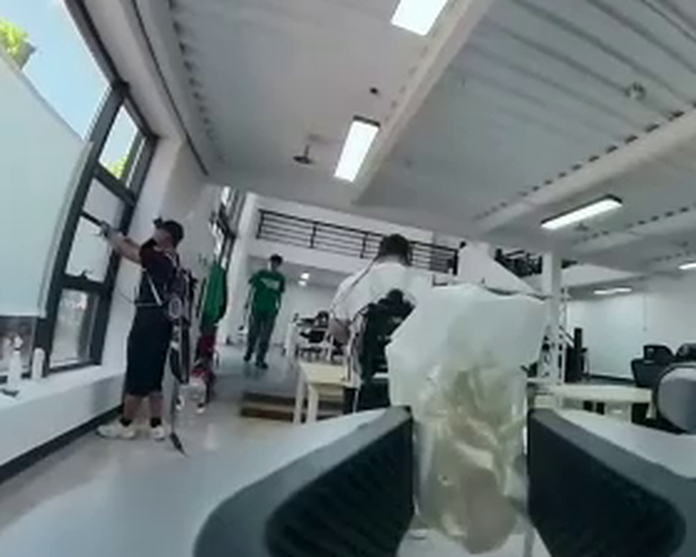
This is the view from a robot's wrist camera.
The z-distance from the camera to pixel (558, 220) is 365 cm.
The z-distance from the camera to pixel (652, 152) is 222 cm.
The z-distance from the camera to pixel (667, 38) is 135 cm.
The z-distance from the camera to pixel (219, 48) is 256 cm.
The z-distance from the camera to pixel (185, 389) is 337 cm.
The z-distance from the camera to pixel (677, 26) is 124 cm.
